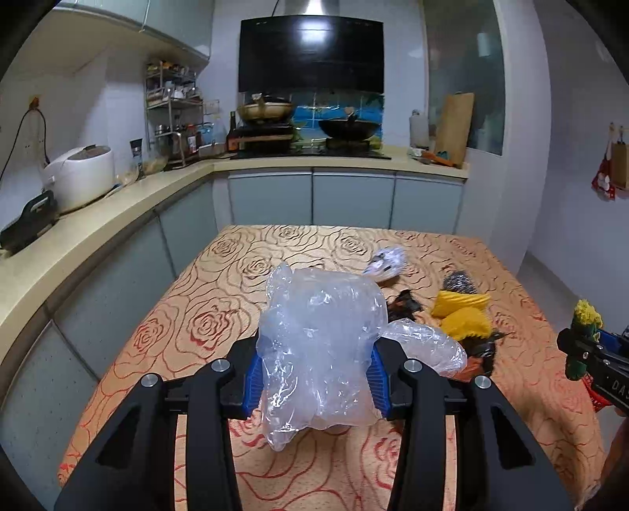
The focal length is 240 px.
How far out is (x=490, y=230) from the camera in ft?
2.75

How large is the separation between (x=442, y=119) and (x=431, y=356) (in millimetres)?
1415

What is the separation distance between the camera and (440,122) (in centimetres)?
106.9

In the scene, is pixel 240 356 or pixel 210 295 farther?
pixel 210 295

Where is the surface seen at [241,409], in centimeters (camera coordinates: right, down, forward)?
(-2.2, 4.4, 6.0)

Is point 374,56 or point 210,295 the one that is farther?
point 374,56

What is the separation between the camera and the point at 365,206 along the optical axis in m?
1.05

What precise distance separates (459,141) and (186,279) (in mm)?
1234

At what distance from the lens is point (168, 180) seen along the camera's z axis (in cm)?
66.7

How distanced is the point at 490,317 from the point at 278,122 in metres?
1.17

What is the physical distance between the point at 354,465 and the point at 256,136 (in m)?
1.16

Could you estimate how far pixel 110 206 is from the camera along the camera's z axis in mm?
469

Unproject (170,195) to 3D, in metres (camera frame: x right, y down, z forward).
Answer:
(-0.432, -0.198, 0.620)

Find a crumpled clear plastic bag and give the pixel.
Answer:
(319, 342)

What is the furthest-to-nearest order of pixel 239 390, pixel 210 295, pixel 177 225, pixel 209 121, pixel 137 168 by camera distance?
pixel 209 121, pixel 137 168, pixel 177 225, pixel 210 295, pixel 239 390

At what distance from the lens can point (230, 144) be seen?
129.4cm

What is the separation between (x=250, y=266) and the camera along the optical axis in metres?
0.42

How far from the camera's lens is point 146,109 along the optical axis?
811 millimetres
